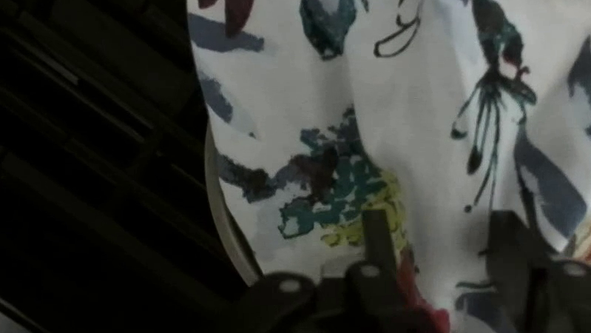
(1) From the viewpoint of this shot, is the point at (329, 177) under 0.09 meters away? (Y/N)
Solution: N
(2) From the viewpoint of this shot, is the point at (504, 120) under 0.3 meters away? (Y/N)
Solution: Y
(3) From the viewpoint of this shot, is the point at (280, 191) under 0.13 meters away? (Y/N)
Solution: N
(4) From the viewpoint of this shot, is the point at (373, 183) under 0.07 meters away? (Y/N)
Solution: N
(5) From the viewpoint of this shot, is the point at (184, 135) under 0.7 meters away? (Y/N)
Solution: Y
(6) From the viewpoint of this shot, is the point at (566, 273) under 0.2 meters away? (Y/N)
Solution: Y
